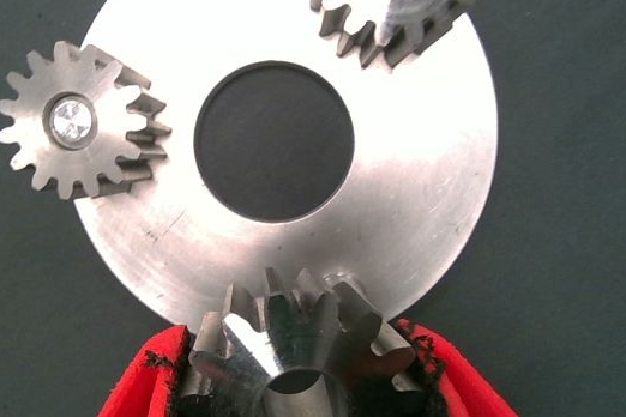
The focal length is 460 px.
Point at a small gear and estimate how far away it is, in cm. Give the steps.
Location: (84, 112)
Edges: (7, 81), (151, 171)
Size in the image = √((151 − 7)² + (171 − 81)²) = 170 px
Actual size ≈ 4.7 cm
Distance = focal length × actual size / size in the image = 460 × 4.7 / 170 = 12.7 cm
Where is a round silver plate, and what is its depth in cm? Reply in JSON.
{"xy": [217, 4], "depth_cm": 14.1}
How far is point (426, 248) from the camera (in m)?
0.15
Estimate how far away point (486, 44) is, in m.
0.14
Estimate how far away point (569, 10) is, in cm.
14.0
